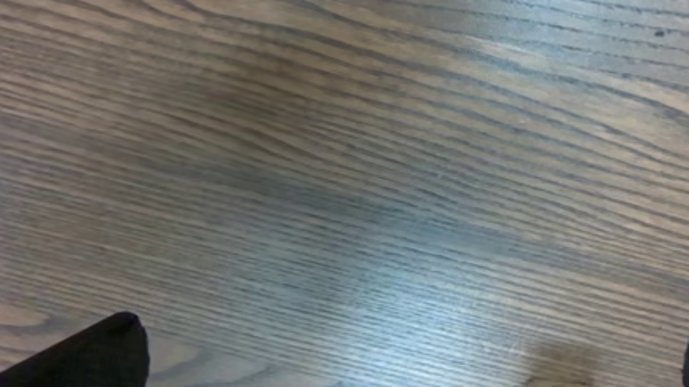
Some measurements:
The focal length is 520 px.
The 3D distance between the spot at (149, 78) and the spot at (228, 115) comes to 3.3 cm.
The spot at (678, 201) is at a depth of 19.4 cm.
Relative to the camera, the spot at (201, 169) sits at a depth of 21.9 cm.
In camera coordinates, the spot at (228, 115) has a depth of 21.0 cm.
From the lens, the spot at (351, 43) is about 19.3 cm away.
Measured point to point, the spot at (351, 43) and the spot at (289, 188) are 6.4 cm apart.
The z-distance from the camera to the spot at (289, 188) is 21.7 cm.
